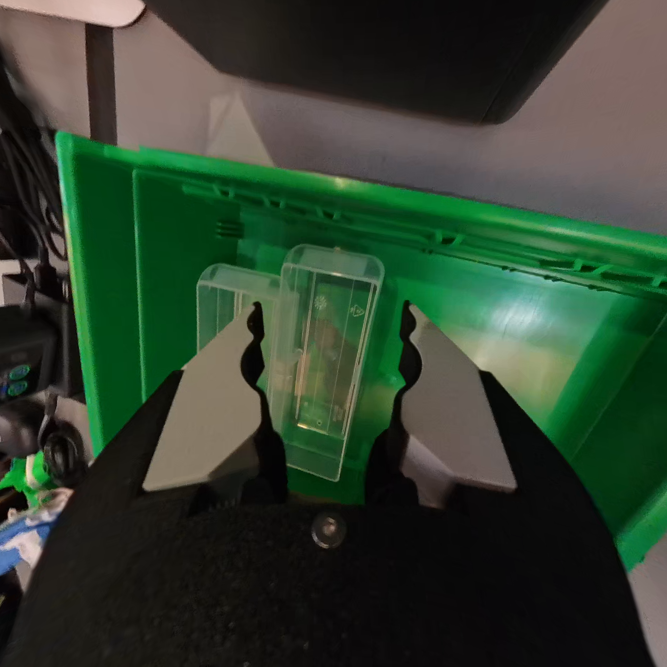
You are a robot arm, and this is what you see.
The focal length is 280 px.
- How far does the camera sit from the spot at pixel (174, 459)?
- About 64 millimetres
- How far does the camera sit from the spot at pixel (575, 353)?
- About 171 millimetres
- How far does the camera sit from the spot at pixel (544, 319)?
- About 169 millimetres
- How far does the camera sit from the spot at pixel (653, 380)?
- About 151 millimetres
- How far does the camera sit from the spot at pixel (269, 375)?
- About 184 millimetres
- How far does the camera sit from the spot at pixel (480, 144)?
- About 153 millimetres
